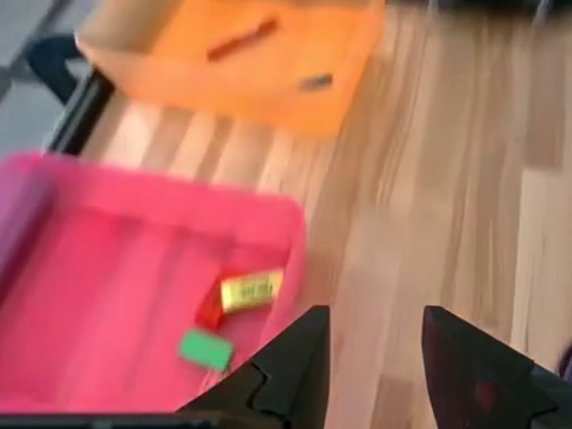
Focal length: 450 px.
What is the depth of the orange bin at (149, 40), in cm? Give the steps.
Real size ≈ 25.8 cm
Edge pixels: (99, 68), (363, 68)
Size in pixels = 363 - 99 = 264 px
Depth = focal length × real size / size in pixels = 450 × 25.8 / 264 = 44.0 cm
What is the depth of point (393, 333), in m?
0.335
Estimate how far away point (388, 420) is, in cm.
30.9
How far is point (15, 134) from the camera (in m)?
1.597
